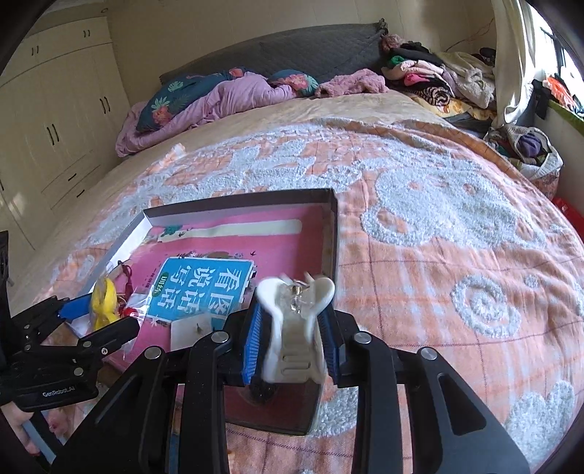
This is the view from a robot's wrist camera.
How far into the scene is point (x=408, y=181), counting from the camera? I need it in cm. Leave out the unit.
28.6
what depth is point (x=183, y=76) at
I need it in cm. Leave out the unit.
116.1
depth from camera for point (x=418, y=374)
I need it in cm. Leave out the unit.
5.5
